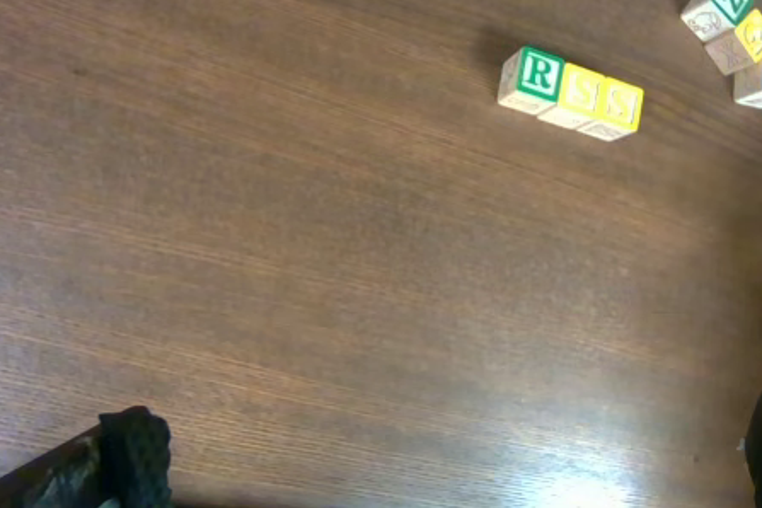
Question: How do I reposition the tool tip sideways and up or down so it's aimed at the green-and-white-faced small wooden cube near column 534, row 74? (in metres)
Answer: 0.060 m to the right and 0.012 m up should do it.

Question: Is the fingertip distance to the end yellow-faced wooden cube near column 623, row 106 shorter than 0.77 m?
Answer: yes

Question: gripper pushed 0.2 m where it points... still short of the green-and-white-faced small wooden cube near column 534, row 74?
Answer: yes

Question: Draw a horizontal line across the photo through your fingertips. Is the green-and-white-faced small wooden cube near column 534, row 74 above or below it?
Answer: The green-and-white-faced small wooden cube near column 534, row 74 appears above the fingertips in the photo.

